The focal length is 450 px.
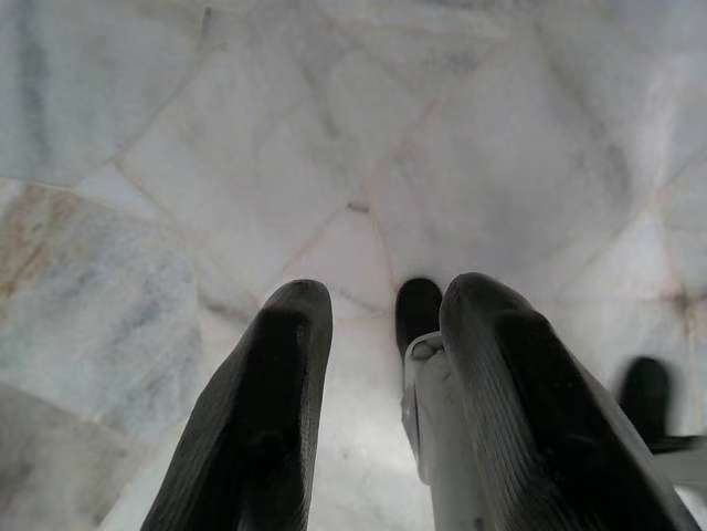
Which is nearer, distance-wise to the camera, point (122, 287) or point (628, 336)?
point (628, 336)

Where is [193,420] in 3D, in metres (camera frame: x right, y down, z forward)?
(-0.025, 0.024, 0.069)

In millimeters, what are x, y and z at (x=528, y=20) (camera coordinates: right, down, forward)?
(259, -366, 671)

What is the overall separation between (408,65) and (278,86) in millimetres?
200

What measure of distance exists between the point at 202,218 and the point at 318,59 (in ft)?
0.996

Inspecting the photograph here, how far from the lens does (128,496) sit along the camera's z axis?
0.698 metres

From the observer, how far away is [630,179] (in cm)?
64.9

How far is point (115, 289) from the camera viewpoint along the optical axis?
2.328 ft

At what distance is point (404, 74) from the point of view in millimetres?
678

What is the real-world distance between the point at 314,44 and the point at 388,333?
1.494ft

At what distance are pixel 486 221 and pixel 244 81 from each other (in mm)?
429

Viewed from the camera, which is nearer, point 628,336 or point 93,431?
point 628,336

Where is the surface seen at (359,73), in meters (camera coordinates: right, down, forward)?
(0.005, -0.290, 0.684)

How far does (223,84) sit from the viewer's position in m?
0.702

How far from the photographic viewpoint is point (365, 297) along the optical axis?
26.41 inches

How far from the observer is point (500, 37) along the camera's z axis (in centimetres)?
67.2

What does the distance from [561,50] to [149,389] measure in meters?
0.812

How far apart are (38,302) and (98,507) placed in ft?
1.111

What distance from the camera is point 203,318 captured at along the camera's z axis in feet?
2.273

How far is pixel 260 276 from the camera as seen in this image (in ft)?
2.250
